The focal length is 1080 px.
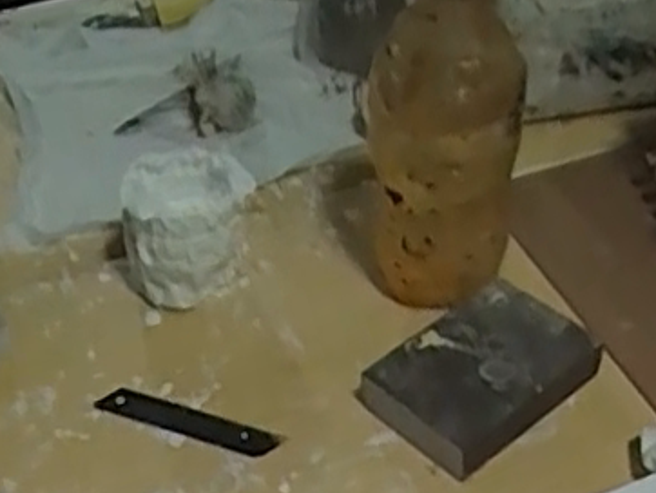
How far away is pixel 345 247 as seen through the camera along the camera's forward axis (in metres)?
0.635

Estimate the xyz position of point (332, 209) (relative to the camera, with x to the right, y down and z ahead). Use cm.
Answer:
(0.2, -2.2, 66.2)

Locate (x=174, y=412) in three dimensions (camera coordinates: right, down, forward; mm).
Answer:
(-79, 85, 551)

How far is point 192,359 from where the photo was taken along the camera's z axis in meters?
0.568

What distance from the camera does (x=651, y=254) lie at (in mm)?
614

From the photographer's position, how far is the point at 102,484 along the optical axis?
509 millimetres

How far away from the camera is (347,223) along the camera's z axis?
66.3 centimetres

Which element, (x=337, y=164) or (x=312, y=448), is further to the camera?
(x=337, y=164)

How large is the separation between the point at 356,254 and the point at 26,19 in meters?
0.410

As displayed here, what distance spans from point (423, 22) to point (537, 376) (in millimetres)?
176

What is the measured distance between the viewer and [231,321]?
591 mm

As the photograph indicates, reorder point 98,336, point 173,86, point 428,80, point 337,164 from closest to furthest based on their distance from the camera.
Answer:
point 428,80
point 98,336
point 337,164
point 173,86

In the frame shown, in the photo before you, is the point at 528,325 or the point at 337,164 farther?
the point at 337,164

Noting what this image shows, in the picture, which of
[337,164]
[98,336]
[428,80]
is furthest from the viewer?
[337,164]

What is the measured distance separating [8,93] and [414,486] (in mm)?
478

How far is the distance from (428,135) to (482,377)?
118 mm

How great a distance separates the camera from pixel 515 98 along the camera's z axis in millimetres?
515

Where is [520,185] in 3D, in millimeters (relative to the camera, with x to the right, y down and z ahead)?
(113, -35, 646)

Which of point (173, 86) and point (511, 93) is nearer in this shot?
point (511, 93)

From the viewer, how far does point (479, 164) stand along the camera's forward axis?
0.532 meters

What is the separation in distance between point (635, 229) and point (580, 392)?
13.4 centimetres

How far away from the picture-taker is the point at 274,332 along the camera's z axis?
0.566 meters

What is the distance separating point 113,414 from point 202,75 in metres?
0.264
